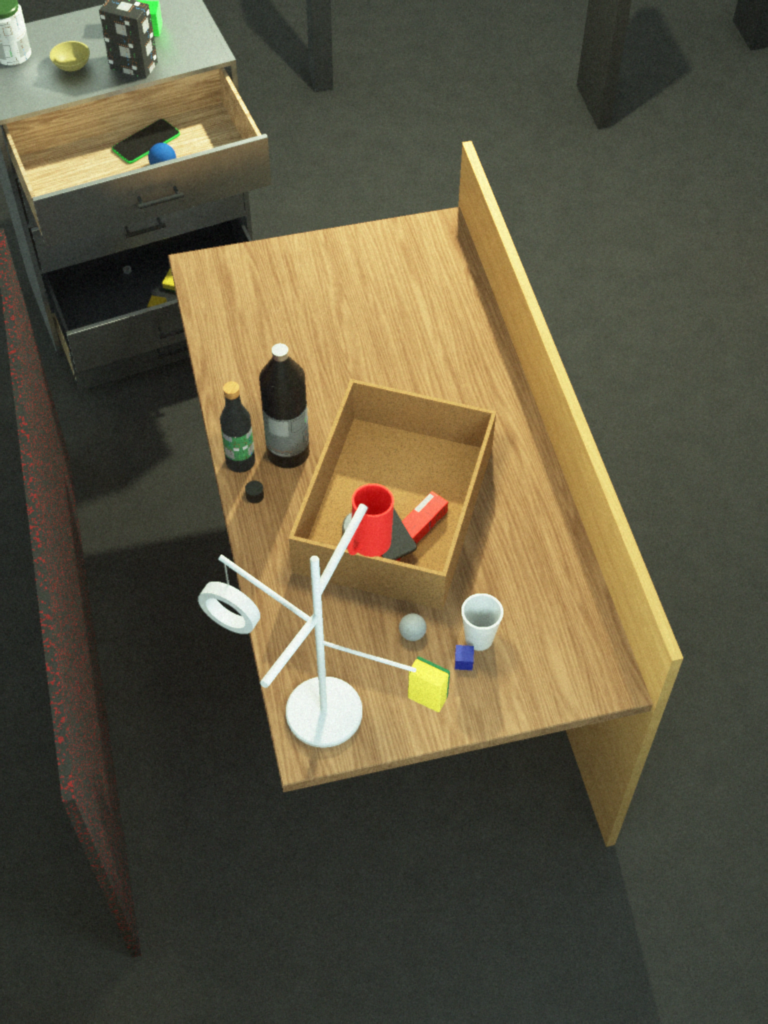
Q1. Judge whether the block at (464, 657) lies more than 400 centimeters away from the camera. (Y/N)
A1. N

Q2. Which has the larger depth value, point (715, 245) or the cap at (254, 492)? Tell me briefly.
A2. It would be point (715, 245).

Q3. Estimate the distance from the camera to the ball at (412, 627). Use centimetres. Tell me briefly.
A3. Estimated at 261 centimeters.

